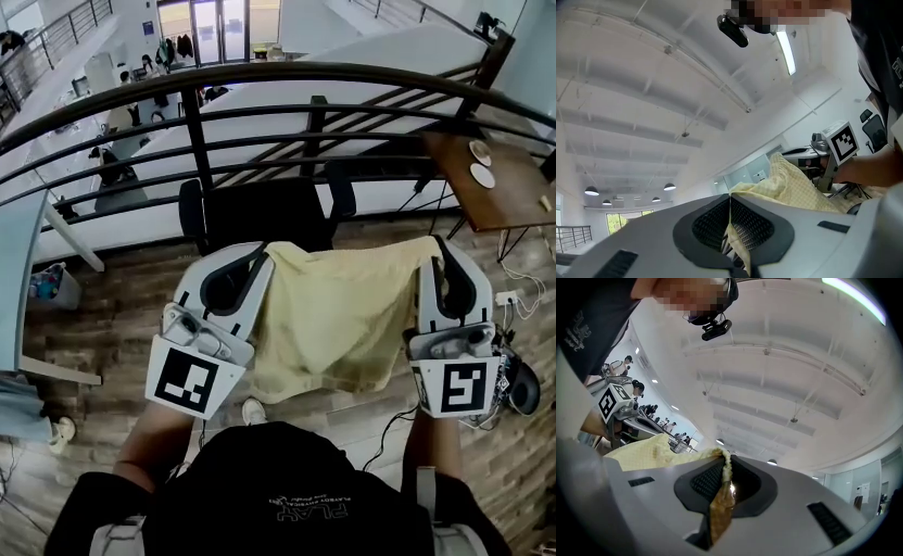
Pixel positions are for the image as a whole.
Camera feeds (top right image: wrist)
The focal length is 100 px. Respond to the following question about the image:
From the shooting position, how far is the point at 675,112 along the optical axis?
2534 millimetres

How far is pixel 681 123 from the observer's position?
122.91 inches

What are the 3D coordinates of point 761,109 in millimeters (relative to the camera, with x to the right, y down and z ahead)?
(1093, -1018, 3177)

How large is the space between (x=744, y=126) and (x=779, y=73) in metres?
2.04

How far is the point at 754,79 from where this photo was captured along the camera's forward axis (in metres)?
2.53

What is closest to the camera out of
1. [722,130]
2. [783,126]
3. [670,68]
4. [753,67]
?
[670,68]

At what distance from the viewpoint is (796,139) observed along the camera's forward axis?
250.8 cm

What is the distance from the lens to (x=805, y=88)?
2442mm

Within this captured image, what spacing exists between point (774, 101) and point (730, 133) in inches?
75.90

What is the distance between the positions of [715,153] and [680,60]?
3.35m

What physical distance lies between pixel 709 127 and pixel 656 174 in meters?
3.82

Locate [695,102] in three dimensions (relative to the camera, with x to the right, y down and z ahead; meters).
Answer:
(-0.986, -1.058, 2.669)

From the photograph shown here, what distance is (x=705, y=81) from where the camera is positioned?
206.7 cm

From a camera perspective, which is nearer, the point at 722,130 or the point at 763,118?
the point at 763,118

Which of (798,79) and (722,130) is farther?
(722,130)

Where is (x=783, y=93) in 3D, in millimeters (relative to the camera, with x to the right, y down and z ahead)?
(1755, -1488, 2811)

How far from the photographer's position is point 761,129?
310.8cm

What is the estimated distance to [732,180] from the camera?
5.63 m

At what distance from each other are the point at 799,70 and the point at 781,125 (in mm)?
1937

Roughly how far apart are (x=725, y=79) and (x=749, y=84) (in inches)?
32.49

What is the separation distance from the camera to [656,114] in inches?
96.45

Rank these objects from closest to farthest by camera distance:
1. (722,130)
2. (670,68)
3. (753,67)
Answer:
(670,68) → (753,67) → (722,130)

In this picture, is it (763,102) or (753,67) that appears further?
(763,102)
